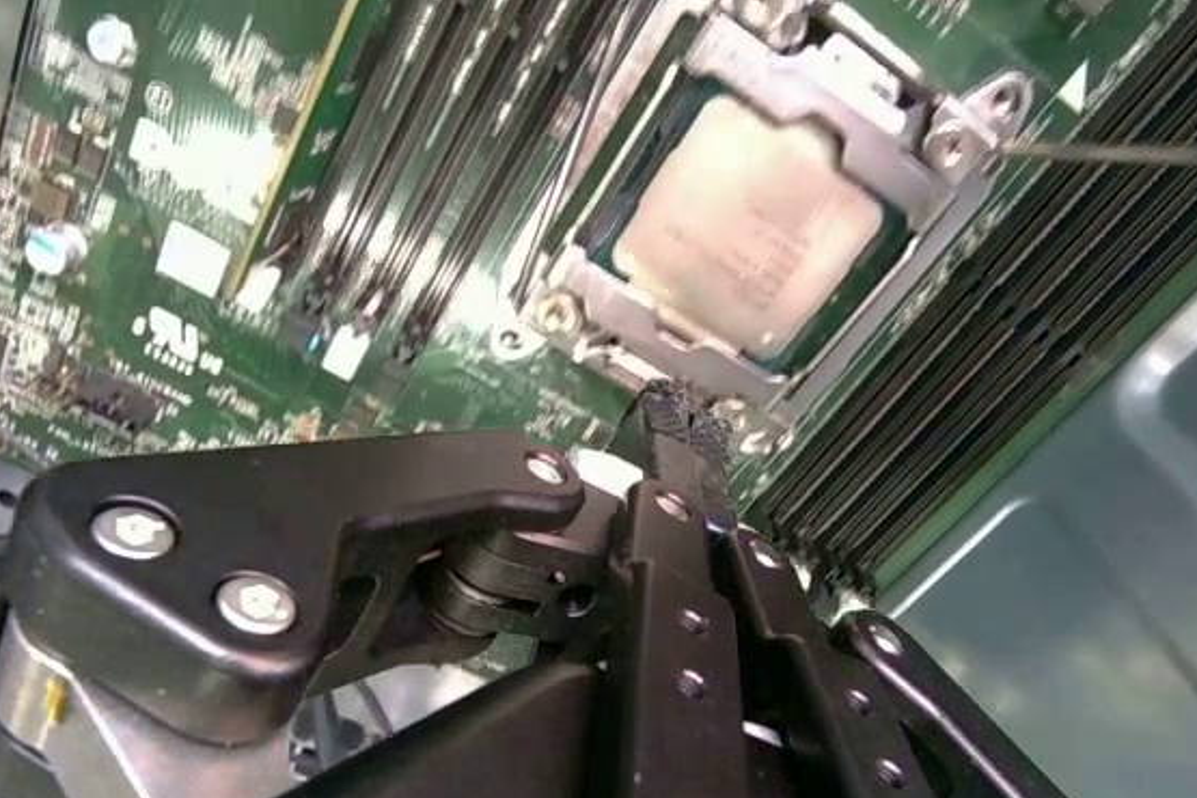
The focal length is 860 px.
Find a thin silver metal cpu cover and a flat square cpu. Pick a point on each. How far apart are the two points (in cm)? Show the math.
Thin silver metal cpu cover: at (859, 93), depth ≈ 15.7 cm
Flat square cpu: at (773, 201), depth ≈ 16.7 cm
Gap in the image plane ≈ 2.2 cm
Depth gap = 16.7 - 15.7 = 1.0 cm
Straight-line distance = √(gap in the image plane² + depth gap²) = √(2.2² + 1.0²) = 2.4 cm
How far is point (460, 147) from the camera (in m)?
0.166
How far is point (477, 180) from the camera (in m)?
0.170
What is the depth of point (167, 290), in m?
0.186
